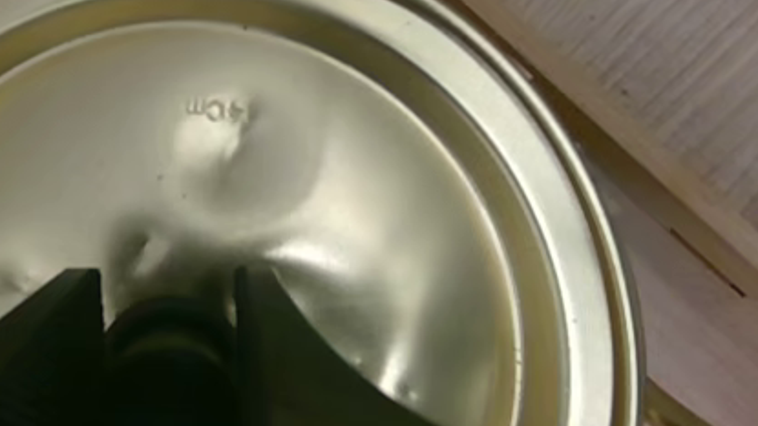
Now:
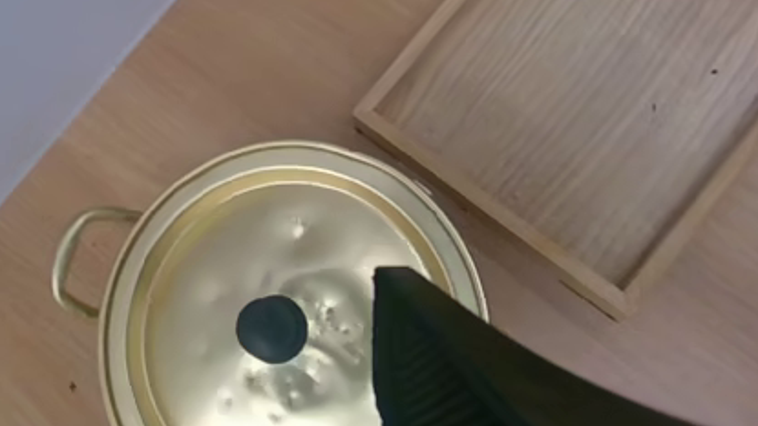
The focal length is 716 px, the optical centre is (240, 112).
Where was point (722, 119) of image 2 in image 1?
out of view
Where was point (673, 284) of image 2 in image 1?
out of view
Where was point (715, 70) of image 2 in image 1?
out of view
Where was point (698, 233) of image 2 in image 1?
out of view
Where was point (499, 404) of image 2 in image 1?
on the gripper
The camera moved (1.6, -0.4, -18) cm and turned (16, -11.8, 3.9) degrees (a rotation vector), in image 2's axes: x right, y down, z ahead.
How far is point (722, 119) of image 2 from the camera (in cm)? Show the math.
In image 1: out of view, so can't triangulate
Depth ≈ 34.0 cm
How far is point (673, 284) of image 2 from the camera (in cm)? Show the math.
In image 1: out of view, so can't triangulate
Depth ≈ 33.1 cm
